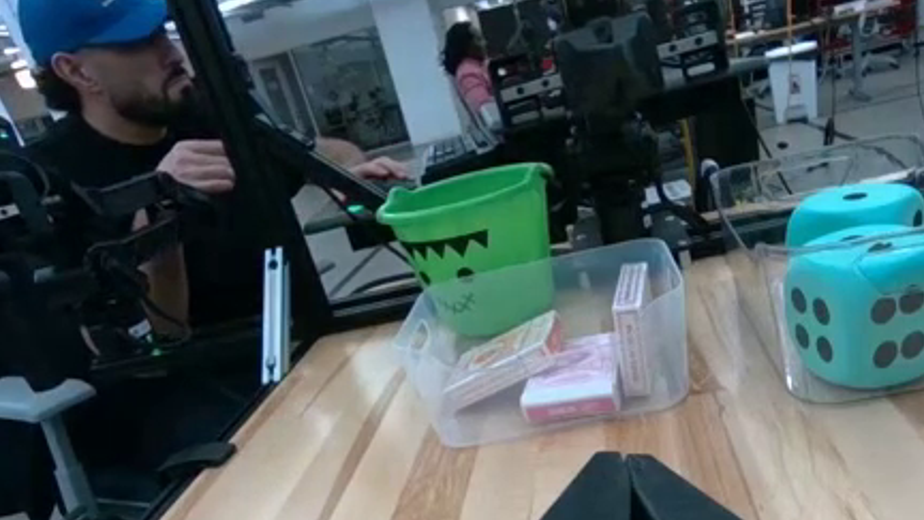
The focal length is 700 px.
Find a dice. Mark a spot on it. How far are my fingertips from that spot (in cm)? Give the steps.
Where the fingertips would meet: at (625, 483), depth ≈ 10.9 cm
Dice: at (871, 287), depth ≈ 39.8 cm
Ahead = object depth - fingertip depth = 39.8 - 10.9 = 28.9 cm
Right of the fingertips ≈ 17.0 cm
Down from the fingertips ≈ -6.3 cm
Straight-line distance = sqrt(ahead^2 + right^2 + down^2) = sqrt(28.9^2 + 17.0^2 + (-6.3)^2) = 34.1 cm
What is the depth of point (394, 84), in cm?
431.9
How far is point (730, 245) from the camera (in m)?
0.743
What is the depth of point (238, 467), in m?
0.539
